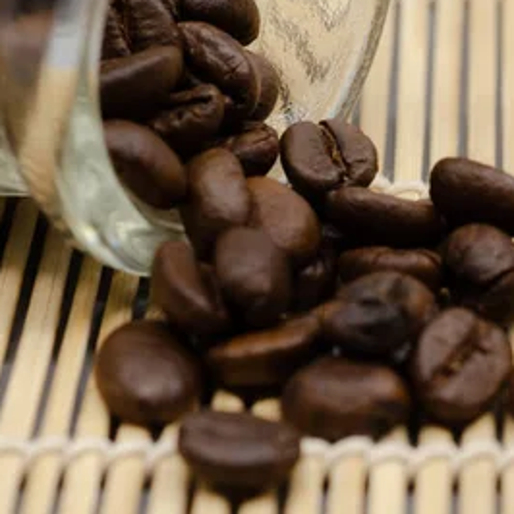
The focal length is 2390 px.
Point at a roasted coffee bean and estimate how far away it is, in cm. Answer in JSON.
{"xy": [344, 399], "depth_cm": 20.9}
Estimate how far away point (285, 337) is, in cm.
21.0
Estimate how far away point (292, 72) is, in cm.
25.2
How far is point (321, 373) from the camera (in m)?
0.21
